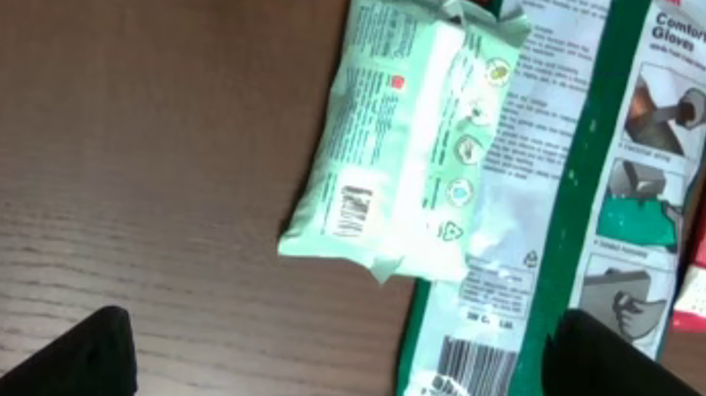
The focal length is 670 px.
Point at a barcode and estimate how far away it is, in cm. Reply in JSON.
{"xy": [474, 376], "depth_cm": 30.6}
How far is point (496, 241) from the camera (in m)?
0.308
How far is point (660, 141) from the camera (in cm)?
32.2
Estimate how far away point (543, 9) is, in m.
0.309
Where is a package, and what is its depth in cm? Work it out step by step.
Pixel: (427, 62)
Endpoints: (326, 106), (485, 150)
Apparent span = sqrt((485 - 326)**2 + (150 - 106)**2) = 165 px
Real span ~ 7.3 cm
Depth = focal length * real span / apparent span = 670 * 7.3 / 165 = 29.6 cm
